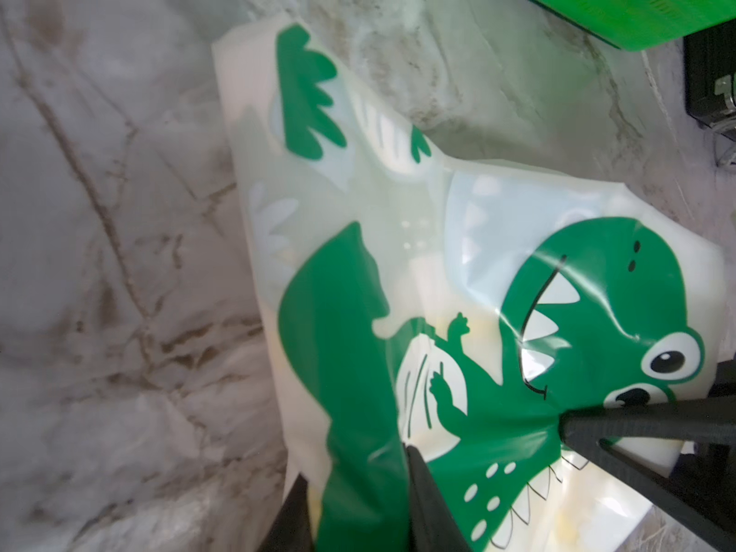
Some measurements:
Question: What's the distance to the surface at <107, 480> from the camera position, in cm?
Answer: 9 centimeters

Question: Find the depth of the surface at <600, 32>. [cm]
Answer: 22 centimeters

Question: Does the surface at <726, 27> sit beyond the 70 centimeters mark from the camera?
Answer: No

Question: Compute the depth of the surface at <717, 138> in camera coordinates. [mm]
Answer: 376 millimeters

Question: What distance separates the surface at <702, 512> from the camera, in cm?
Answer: 13 centimeters

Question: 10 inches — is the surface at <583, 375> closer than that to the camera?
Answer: Yes

